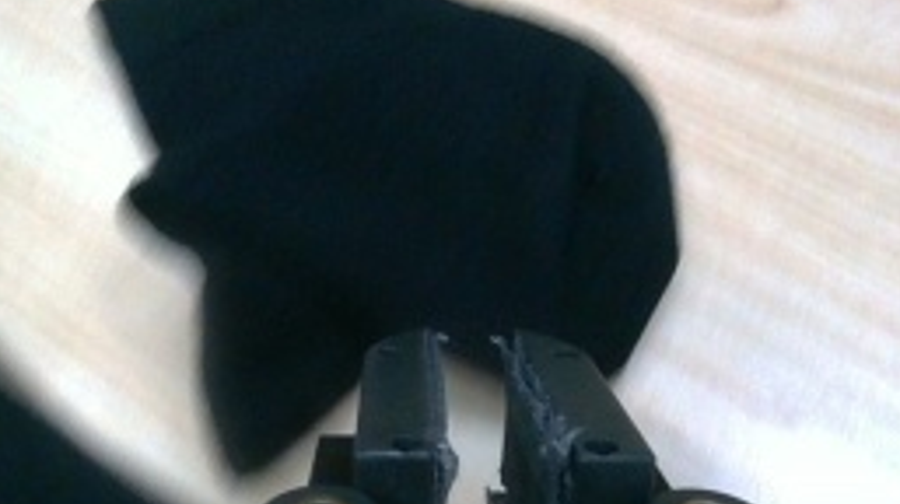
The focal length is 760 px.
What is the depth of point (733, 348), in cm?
15.4
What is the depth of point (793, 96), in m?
0.174
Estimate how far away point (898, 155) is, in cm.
16.8
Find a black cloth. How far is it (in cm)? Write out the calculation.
Position in the image: (407, 180)
Edges: (161, 230), (642, 101)
Span in the image = sqrt((642 - 161)**2 + (230 - 101)**2) = 498 px
Real span ~ 11.2 cm
Distance from the camera = focal length * real span / span in the image = 760 * 11.2 / 498 = 17.1 cm
